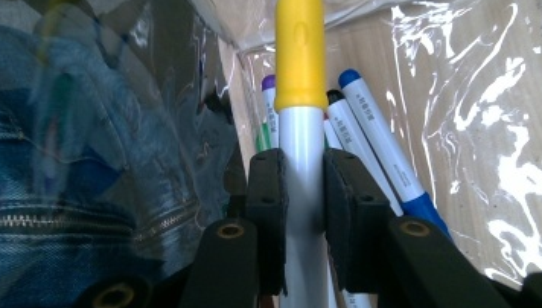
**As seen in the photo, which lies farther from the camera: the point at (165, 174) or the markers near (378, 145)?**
The more distant is the point at (165, 174).

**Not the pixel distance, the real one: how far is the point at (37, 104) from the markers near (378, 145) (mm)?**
Approximately 226 millimetres.

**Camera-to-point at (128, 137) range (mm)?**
I'd estimate 274 millimetres.

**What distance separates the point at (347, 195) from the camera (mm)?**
78 millimetres from the camera.

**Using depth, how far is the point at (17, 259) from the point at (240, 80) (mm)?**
About 163 millimetres, straight-line.

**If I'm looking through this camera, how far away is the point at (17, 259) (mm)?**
168 millimetres from the camera.

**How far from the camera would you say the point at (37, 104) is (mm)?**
Around 222 millimetres.

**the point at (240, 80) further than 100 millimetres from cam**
yes

